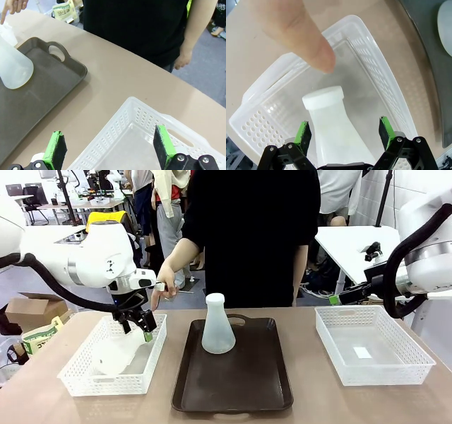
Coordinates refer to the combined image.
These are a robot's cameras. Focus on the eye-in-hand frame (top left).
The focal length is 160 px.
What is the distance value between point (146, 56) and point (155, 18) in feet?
0.438

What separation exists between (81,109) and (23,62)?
0.215m

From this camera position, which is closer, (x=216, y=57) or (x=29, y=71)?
(x=29, y=71)

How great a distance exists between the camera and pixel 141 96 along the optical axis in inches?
14.13

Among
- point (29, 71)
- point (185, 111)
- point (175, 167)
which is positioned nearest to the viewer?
point (175, 167)

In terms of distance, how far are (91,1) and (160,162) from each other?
0.449 m

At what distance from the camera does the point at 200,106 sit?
328mm

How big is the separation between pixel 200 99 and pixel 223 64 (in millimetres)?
1590

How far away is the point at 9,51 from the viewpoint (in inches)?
13.01

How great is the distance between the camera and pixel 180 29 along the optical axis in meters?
0.423

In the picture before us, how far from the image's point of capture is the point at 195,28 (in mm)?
420

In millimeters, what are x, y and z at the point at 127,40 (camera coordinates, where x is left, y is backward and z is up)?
(-44, -462, 132)

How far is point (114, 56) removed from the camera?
0.440 m

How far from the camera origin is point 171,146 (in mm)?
99

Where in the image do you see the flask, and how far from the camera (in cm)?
(10, 61), 34.3 cm

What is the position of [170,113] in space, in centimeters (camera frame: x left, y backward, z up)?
(-12.5, -32.7, -6.0)

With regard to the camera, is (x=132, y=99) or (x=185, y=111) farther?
(x=185, y=111)

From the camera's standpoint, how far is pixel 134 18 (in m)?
0.397
